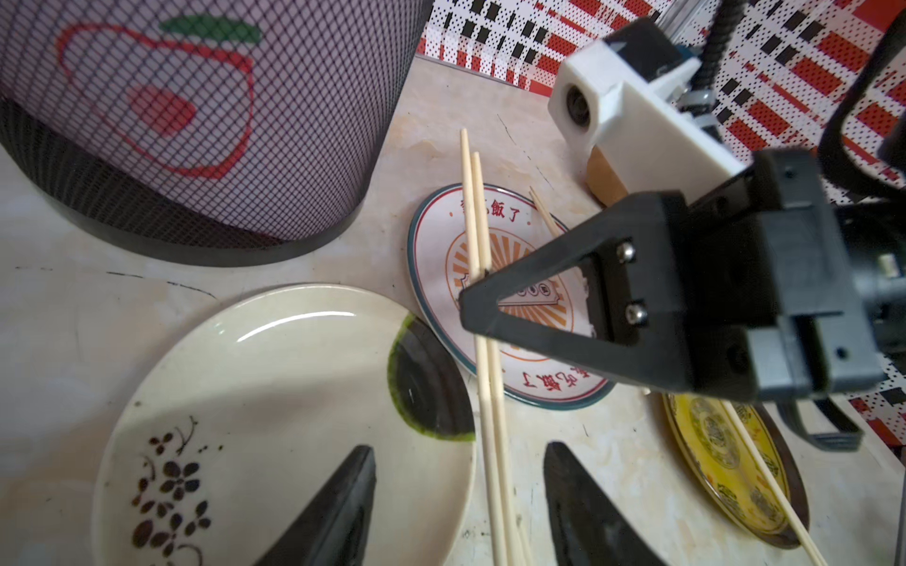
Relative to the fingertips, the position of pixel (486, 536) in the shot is lower.
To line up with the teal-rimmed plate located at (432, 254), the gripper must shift left.
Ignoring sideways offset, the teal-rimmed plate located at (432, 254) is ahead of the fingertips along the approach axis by 16.5cm.
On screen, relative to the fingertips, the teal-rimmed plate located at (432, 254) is higher.
